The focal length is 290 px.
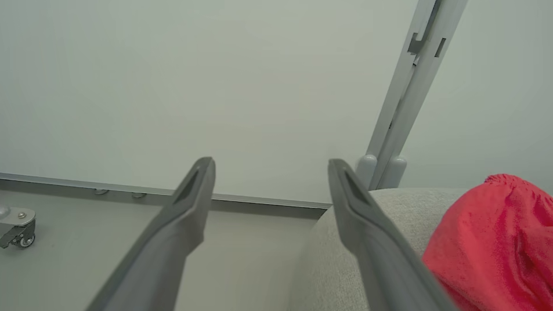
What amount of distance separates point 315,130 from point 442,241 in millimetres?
398

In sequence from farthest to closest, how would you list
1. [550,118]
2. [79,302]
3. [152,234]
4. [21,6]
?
[550,118] > [79,302] > [21,6] > [152,234]

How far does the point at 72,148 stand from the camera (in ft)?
2.054

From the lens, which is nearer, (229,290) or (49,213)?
(229,290)

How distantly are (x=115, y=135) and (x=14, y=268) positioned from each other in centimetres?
34.5

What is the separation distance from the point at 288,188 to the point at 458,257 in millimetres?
495

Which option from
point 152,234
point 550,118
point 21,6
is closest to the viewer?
point 152,234

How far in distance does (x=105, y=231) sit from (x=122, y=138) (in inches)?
9.28

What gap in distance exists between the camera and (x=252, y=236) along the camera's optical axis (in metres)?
0.722

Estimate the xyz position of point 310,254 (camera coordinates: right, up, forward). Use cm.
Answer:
(4.5, -13.4, 39.3)

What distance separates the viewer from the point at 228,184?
702 mm

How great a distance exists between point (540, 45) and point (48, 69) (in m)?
0.956

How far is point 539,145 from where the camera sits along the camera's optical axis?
0.662 m

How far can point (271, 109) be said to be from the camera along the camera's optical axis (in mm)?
593

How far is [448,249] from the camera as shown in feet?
0.793

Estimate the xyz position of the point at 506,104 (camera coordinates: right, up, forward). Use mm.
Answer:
(482, 106, 604)

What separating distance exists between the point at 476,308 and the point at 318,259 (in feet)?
0.563

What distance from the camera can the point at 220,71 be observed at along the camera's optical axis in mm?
544

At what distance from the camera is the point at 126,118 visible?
0.591 metres

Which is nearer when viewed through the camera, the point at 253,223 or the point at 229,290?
the point at 229,290

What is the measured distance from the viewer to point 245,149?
25.37 inches

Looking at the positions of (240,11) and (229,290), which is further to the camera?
(229,290)

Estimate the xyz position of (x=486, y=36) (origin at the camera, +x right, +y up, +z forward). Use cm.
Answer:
(39.1, 22.1, 52.9)
